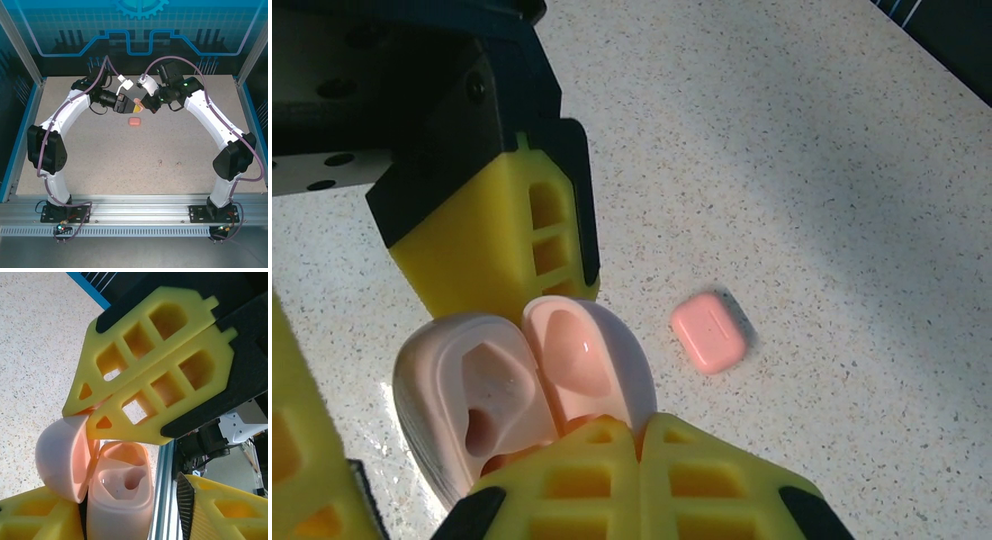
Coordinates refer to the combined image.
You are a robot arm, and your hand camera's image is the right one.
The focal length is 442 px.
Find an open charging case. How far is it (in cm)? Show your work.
Position in the image: (486, 394)
Edge pixels: (402, 429), (634, 337)
Apparent size = √((634 − 402)² + (429 − 337)²) = 250 px
Physical size ≈ 4.7 cm
Distance from the camera = focal length × physical size ÷ apparent size = 442 × 4.7 ÷ 250 = 8.3 cm
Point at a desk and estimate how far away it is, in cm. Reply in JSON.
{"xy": [812, 169], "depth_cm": 38.8}
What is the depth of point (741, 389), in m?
0.34
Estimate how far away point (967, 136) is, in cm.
38.8
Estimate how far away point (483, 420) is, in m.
0.08
